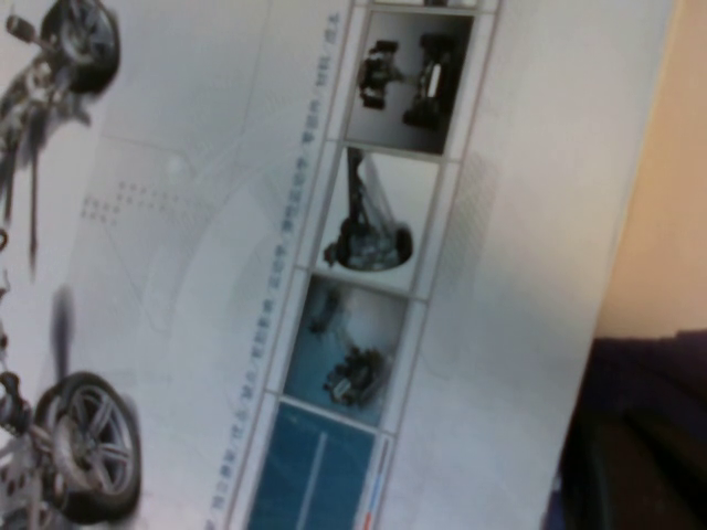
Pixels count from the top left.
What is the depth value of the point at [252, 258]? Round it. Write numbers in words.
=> thirteen centimetres
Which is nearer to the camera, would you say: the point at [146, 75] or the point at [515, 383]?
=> the point at [515, 383]
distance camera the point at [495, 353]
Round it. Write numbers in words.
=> twelve centimetres
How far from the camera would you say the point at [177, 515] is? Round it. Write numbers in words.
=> fourteen centimetres
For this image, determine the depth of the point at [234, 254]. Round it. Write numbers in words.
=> fourteen centimetres
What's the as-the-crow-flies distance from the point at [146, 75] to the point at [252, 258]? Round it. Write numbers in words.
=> five centimetres
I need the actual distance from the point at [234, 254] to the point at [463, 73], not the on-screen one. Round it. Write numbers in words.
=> six centimetres
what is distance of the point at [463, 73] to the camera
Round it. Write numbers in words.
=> twelve centimetres
